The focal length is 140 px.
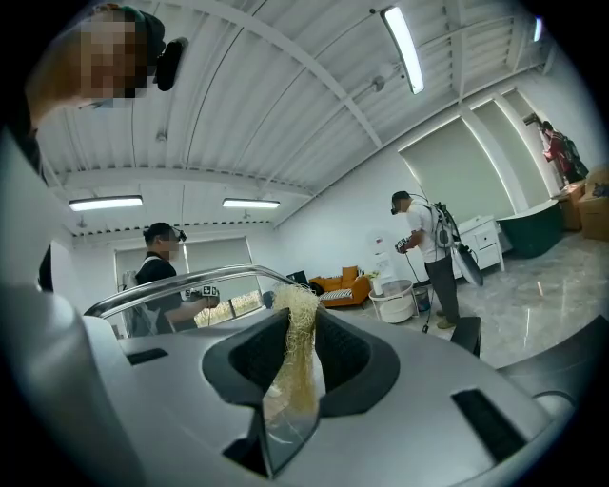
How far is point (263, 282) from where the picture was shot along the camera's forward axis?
391.9 cm

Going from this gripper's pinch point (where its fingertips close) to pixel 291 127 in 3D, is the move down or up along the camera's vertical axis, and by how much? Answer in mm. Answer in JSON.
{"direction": "up", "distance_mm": 1571}

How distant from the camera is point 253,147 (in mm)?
1759

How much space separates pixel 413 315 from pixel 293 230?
135.50 inches

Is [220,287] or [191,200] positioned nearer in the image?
[191,200]

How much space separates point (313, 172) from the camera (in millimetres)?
2823

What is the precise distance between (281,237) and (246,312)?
2.426 meters

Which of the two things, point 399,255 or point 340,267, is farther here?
point 340,267

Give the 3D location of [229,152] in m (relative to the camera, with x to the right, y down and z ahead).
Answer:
(-1.010, -1.208, 1.670)

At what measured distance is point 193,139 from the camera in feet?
4.044

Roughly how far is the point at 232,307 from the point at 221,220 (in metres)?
2.245

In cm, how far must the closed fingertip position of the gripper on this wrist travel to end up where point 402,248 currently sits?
161.7

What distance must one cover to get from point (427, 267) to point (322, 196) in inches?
109.46

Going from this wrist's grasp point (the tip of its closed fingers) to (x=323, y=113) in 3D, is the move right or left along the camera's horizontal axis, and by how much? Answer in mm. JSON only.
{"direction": "right", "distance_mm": 267}

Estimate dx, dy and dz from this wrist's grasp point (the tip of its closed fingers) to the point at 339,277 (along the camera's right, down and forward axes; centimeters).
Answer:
(81.1, 77.5, 301.7)

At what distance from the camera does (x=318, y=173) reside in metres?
2.910

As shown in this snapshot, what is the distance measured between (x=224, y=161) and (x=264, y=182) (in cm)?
85.4

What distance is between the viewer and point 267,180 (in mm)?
2416

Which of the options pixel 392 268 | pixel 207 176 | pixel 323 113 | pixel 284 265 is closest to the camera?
pixel 323 113

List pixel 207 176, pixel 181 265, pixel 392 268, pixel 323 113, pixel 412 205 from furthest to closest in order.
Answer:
pixel 181 265
pixel 392 268
pixel 207 176
pixel 323 113
pixel 412 205

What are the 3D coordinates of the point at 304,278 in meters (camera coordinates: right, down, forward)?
(0.017, 1.066, 3.976)

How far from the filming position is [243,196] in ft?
9.083

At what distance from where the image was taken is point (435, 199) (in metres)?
1.880

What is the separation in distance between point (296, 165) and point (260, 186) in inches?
30.09

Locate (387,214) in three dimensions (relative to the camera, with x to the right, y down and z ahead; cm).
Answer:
(157.4, -48.6, 244.0)

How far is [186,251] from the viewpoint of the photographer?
295.5 cm

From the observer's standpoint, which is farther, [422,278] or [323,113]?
[422,278]
